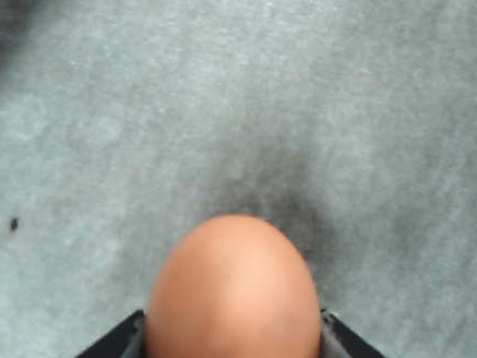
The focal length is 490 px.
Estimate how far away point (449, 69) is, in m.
0.14
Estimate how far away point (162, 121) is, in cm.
14.3
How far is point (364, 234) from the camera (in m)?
0.14
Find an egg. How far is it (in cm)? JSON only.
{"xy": [233, 327], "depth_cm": 10.1}
